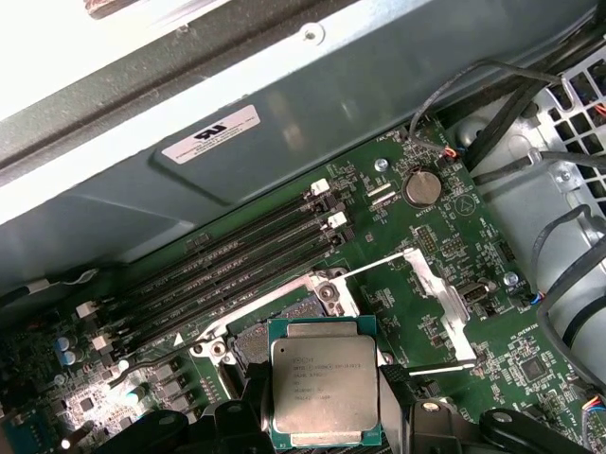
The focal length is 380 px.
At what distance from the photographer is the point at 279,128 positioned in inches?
5.39

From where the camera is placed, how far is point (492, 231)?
0.720 ft

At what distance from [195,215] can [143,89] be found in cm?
12.7

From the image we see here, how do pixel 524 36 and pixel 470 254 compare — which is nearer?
pixel 524 36

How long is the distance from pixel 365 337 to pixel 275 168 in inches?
3.69

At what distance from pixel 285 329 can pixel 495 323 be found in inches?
5.38

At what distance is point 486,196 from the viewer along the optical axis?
235mm

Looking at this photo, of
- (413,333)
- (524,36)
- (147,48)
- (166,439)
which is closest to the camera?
(147,48)

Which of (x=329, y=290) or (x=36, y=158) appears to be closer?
(x=36, y=158)

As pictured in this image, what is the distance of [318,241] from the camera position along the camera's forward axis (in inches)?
8.62

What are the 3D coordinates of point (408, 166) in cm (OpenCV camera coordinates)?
(6.3, -3.9, 22.2)

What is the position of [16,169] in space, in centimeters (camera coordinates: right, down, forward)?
(-5.8, -1.3, 7.5)

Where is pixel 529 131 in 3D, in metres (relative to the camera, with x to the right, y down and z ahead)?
(0.145, -0.064, 0.237)

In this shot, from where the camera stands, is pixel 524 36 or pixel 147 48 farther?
pixel 524 36

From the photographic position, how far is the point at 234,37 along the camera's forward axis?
0.07 metres

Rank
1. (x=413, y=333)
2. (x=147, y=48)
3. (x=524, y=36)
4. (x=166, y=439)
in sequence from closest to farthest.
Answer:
(x=147, y=48) → (x=166, y=439) → (x=524, y=36) → (x=413, y=333)

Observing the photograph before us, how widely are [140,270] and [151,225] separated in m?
0.06

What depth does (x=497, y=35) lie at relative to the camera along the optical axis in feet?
0.52

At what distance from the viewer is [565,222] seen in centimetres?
23.2

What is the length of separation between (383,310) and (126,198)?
0.15m

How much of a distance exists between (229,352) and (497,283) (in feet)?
0.53

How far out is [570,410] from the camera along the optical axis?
213mm

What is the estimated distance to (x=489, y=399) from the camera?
0.21 metres
